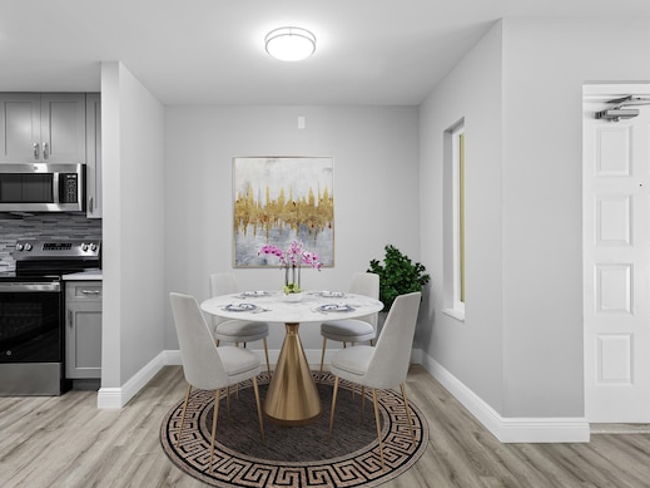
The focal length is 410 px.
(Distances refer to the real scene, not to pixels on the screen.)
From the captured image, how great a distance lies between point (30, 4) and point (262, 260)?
262 centimetres

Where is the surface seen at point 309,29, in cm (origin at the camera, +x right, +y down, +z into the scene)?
(-10, -135, 260)

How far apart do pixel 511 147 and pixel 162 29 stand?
2287 mm

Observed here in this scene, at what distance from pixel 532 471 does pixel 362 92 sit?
3.10m

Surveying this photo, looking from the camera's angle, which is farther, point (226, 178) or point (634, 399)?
point (226, 178)

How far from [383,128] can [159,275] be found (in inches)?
105

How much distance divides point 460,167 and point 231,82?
2095 millimetres

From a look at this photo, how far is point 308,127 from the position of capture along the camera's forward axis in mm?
4122

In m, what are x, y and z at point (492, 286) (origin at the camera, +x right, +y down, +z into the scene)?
(1.06, 0.27, 2.68)

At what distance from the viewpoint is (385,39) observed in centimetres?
279

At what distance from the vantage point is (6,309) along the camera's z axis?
3080 millimetres

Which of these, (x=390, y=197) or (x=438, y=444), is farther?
(x=390, y=197)

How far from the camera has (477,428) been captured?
272 cm

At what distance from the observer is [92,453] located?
7.48 feet

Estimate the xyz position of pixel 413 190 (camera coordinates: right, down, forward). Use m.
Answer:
(0.89, -0.55, 4.24)

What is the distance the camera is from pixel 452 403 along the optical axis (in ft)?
10.2

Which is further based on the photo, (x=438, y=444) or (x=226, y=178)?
(x=226, y=178)

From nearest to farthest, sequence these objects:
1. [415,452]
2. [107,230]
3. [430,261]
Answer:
[415,452], [107,230], [430,261]

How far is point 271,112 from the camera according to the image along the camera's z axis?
409cm

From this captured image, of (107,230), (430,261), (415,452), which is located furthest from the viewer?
(430,261)

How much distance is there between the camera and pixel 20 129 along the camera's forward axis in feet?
11.4

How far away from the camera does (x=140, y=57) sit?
293cm

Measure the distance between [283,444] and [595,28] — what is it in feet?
10.2
